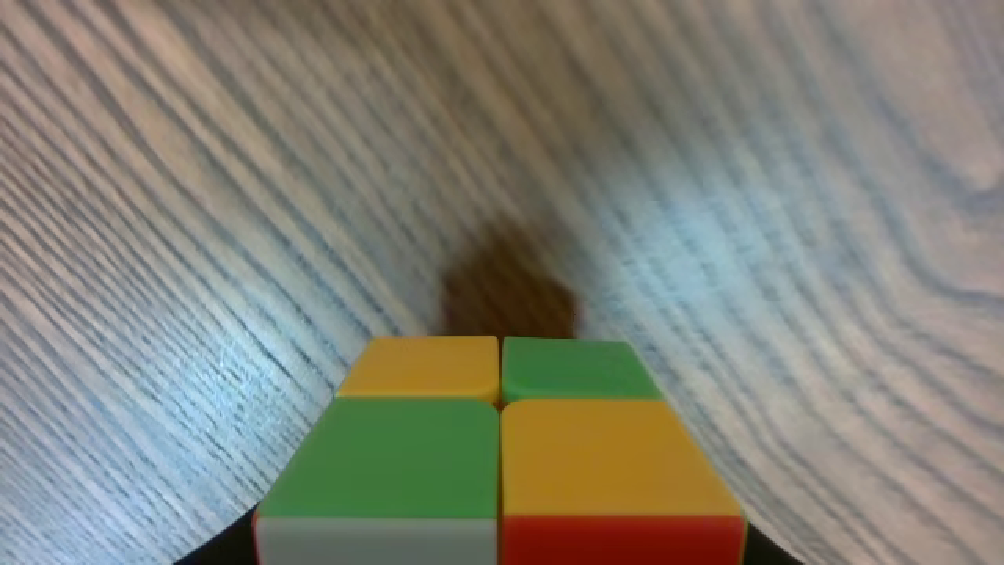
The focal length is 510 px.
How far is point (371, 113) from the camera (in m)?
0.106
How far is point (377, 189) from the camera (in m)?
0.110
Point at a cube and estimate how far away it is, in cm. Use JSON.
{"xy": [381, 499], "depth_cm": 5.3}
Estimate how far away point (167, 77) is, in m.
0.105
